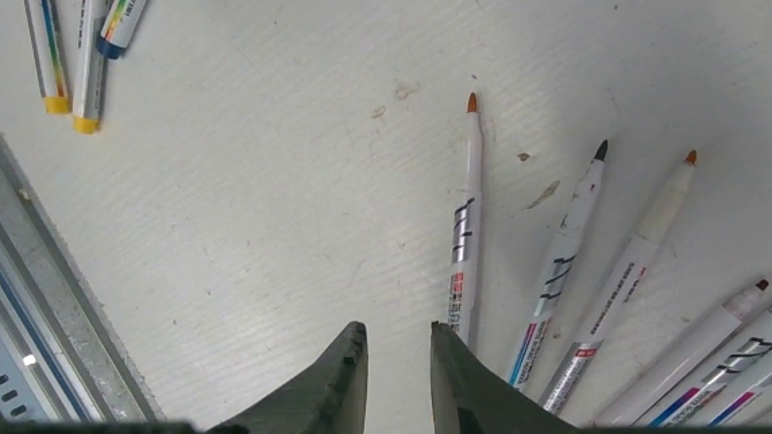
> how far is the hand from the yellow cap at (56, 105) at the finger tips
21.5 cm, roughly.
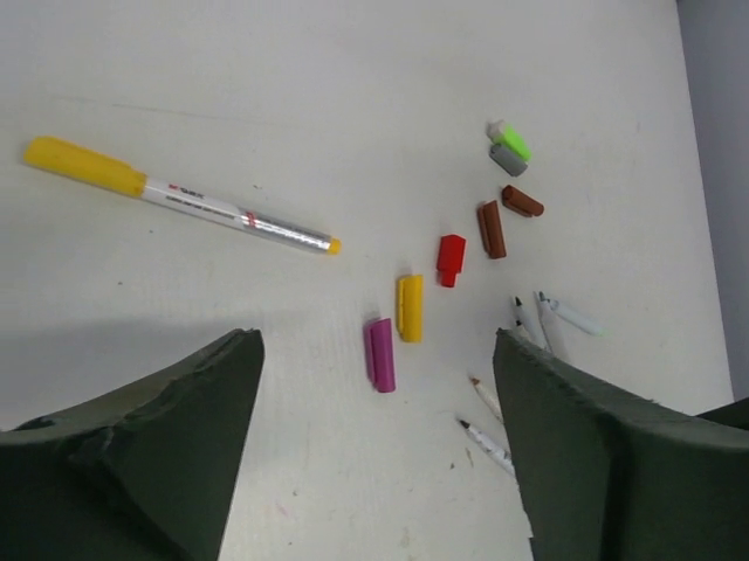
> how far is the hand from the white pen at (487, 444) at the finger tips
20.3 cm, roughly.
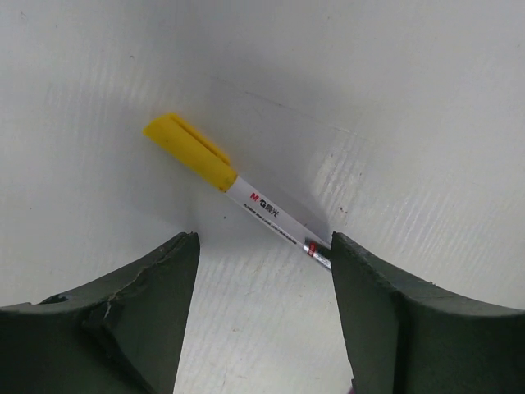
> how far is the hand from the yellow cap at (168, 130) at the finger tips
6.3 cm, roughly.
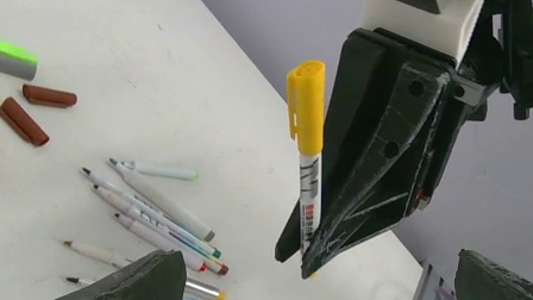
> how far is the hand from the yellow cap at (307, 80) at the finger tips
7.0 cm, roughly.
